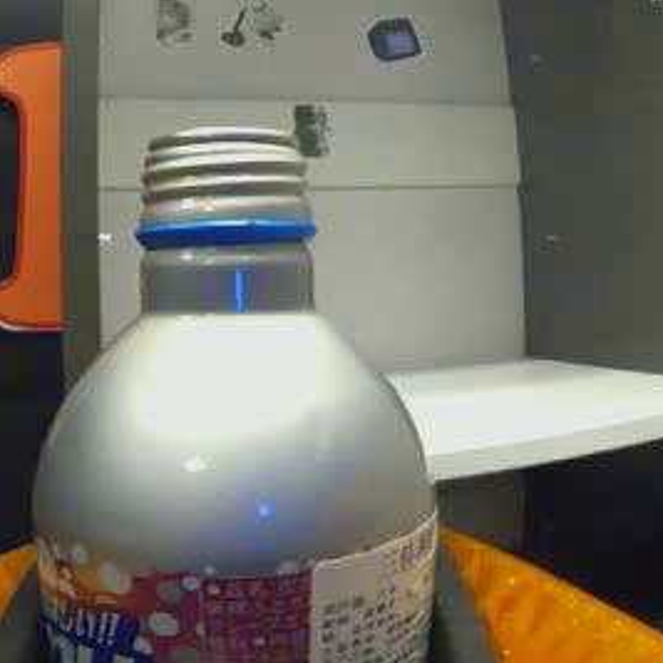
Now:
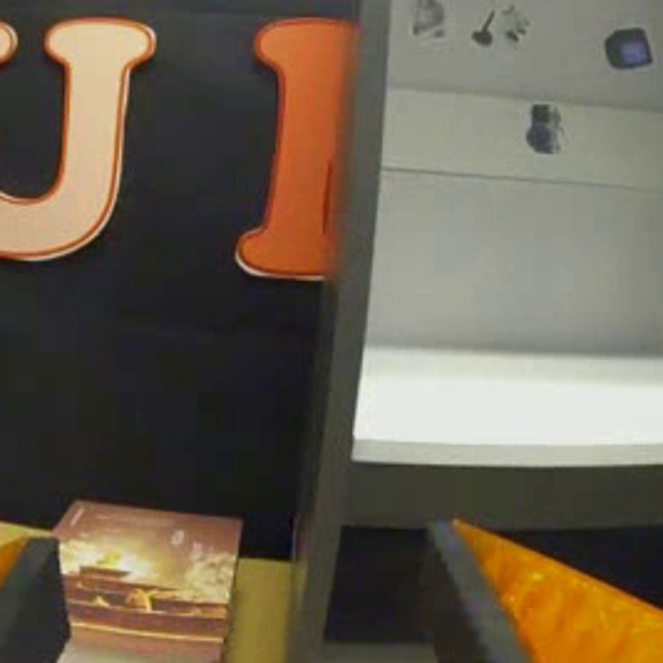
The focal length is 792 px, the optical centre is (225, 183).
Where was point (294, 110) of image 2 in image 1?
[35, 146]
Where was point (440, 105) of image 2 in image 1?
[195, 114]
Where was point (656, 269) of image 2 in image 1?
[453, 273]
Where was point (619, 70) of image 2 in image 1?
[386, 63]
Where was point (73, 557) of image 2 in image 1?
out of view
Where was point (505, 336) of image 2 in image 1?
hidden
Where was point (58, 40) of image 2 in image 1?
out of view
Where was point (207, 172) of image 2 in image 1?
out of view
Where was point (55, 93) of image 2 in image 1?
out of view
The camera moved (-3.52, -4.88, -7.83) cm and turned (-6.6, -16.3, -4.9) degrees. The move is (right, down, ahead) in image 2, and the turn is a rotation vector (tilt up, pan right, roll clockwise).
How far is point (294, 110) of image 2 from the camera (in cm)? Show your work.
Match in image 1: (35, 146)
Lens distortion: too large to triangulate
Estimated depth ~ 81.4 cm
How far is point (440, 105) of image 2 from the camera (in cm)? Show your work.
Match in image 1: (195, 114)
Lens distortion: too large to triangulate
Estimated depth ~ 65.9 cm
